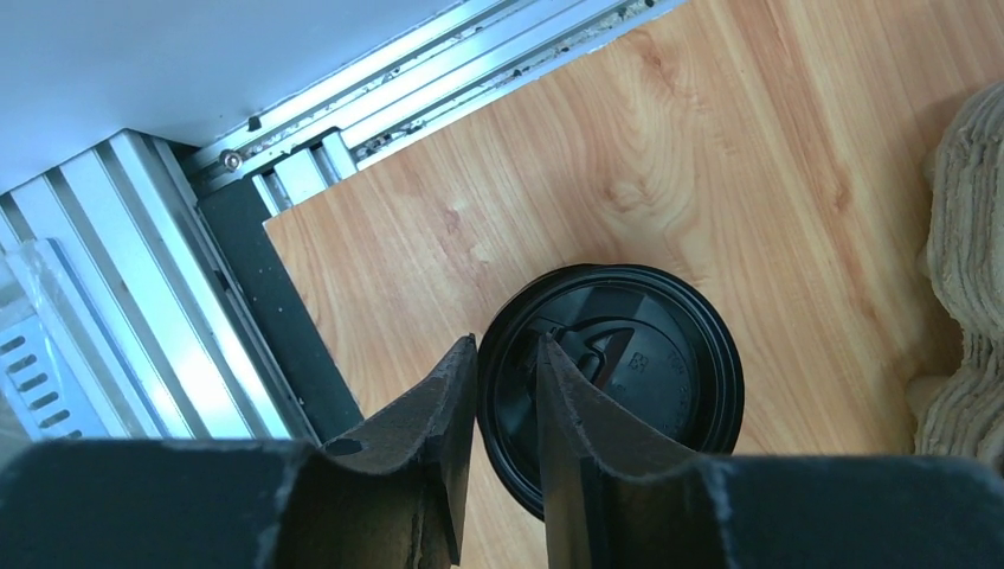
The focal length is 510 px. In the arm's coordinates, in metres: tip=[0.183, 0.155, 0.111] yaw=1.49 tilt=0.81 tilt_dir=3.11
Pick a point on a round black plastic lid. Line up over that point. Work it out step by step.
Round black plastic lid: pixel (639, 368)
Where the gripper would land: (508, 344)
Gap right in the image ≈ 0.043 m
Gap up in the image ≈ -0.009 m
Image right, in the arm's axes = (cos(yaw), sin(yaw)) = (cos(1.49), sin(1.49)) = (0.081, 0.997)
Image up, in the arm's axes = (-sin(yaw), cos(yaw)) = (-0.997, 0.081)
Move = gap right × image right + gap up × image up = 0.043 × (0.081, 0.997) + (-0.009) × (-0.997, 0.081) = (0.012, 0.042) m
Target = tip + move = (0.183, 0.155) + (0.012, 0.042) = (0.195, 0.197) m
Length of the move = √(0.012² + 0.042²) = 0.044 m
Lined up before moving (within 0.02 m)? 0.044 ≥ 0.02, so no
